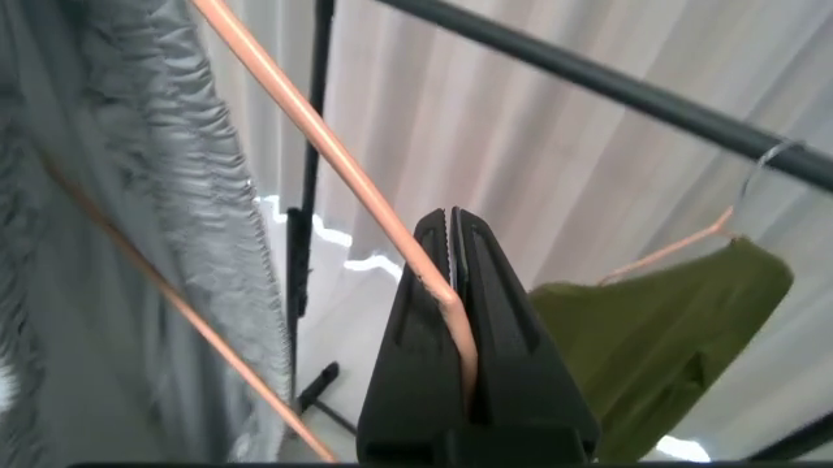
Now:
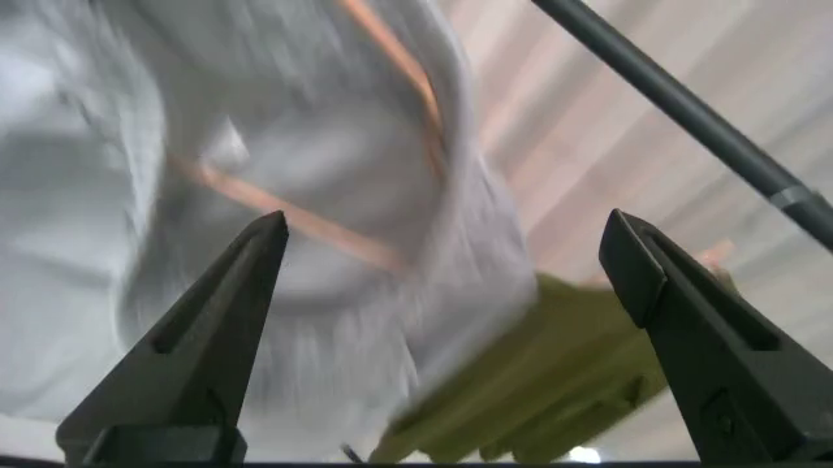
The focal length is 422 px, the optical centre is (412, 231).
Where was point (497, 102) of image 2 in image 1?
[493, 123]
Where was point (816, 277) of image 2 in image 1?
out of view
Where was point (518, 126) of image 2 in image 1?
[519, 140]
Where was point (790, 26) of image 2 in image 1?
out of view
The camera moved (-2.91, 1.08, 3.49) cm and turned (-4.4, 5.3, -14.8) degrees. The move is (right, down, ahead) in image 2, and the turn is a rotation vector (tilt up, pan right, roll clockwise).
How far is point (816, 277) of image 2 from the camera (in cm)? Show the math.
Match in image 1: out of view, so can't triangulate
Depth ~ 84.3 cm
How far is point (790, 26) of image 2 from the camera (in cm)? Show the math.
Match in image 1: out of view, so can't triangulate
Depth ~ 73.0 cm
